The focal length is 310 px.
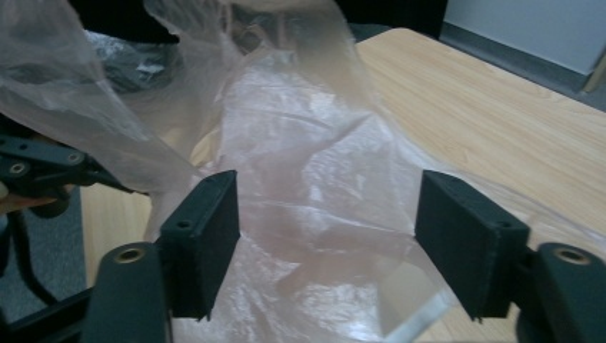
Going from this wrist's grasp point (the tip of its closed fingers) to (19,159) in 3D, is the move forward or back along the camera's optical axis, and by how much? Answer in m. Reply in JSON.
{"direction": "forward", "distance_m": 0.042}

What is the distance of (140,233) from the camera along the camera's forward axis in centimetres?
34.1

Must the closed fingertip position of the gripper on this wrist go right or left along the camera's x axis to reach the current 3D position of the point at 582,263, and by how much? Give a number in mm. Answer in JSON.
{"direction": "right", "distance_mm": 45}

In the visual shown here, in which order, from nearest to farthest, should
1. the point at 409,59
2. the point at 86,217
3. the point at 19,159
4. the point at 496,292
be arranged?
the point at 496,292 → the point at 19,159 → the point at 86,217 → the point at 409,59

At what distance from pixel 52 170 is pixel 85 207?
0.27 metres

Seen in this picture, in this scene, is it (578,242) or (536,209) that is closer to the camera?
(578,242)

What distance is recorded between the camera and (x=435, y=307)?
25.2 centimetres

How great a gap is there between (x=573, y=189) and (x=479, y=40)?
58.84 inches

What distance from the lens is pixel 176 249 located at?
66 mm

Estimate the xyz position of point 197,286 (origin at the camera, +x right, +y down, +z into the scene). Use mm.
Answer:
(-23, 25, 68)

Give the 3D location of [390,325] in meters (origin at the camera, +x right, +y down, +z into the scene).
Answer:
(0.071, 0.123, 0.247)

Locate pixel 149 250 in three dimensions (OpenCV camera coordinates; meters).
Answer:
(-0.031, 0.016, 0.062)

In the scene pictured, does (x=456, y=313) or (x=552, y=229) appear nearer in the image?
(x=456, y=313)

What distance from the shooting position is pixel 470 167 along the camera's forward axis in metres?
0.34

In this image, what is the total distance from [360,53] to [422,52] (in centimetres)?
10.2

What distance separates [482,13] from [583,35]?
1.371 feet

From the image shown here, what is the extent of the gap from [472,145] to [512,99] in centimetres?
11.1

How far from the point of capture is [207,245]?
0.07m

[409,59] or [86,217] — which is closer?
[86,217]

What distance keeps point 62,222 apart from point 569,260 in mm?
1486

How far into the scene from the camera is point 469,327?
0.24 metres

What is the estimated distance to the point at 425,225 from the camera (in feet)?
0.31

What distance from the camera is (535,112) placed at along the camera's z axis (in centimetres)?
38.7

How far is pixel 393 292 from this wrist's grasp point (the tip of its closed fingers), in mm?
193

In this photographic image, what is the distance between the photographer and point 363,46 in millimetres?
556

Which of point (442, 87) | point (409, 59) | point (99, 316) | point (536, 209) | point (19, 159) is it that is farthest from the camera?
point (409, 59)

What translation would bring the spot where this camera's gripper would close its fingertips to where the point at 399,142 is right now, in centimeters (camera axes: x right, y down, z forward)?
(10.8, -4.4, 25.8)
